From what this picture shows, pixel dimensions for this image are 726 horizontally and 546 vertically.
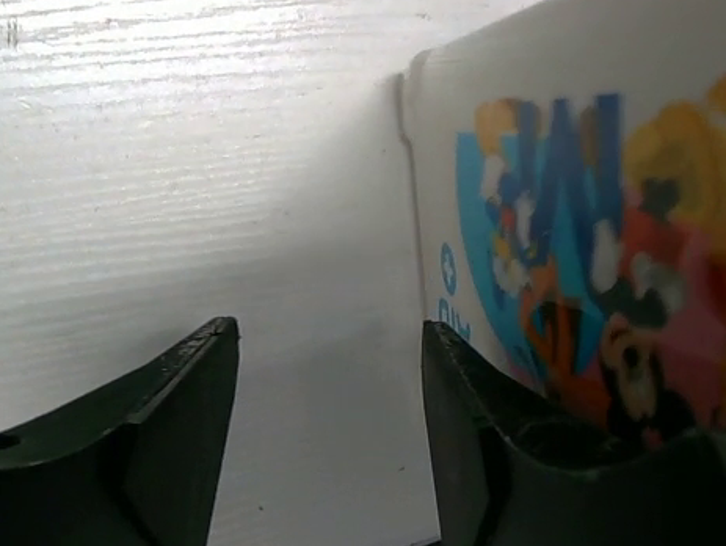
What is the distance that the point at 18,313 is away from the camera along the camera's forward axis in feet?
0.594

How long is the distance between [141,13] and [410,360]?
14.5 cm

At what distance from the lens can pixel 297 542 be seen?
0.227m

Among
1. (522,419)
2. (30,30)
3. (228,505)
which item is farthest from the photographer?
(228,505)

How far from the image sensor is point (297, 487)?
0.223 m

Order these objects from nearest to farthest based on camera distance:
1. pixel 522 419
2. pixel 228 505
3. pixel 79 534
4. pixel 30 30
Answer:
pixel 79 534 < pixel 522 419 < pixel 30 30 < pixel 228 505

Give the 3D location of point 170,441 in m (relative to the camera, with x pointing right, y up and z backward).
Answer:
(-0.030, -0.026, -0.097)

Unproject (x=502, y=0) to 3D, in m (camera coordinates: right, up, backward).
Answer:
(0.049, 0.096, -0.215)

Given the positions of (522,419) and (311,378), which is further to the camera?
(311,378)

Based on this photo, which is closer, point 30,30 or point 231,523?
point 30,30

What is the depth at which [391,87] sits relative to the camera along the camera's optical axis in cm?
20.7

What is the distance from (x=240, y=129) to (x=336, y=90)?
0.112 feet

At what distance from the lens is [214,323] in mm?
139

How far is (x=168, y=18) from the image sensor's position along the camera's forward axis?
0.591 feet

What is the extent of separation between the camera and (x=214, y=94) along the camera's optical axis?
0.189 metres

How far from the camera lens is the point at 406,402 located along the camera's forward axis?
232 mm

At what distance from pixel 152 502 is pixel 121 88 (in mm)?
133

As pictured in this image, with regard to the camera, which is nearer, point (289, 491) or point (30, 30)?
point (30, 30)

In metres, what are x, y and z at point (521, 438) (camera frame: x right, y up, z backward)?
(0.020, -0.021, -0.078)

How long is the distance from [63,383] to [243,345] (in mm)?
57

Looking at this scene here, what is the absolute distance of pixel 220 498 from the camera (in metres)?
0.214

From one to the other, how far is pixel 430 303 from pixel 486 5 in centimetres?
10.6

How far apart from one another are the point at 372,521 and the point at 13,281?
6.01 inches
